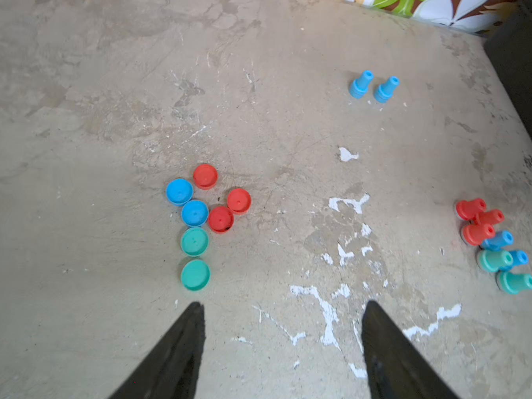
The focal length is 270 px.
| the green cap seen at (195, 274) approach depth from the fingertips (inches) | 4.6 |
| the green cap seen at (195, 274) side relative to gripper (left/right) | left |
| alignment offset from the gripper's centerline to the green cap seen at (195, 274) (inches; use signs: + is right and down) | -3.3, 4.3 |
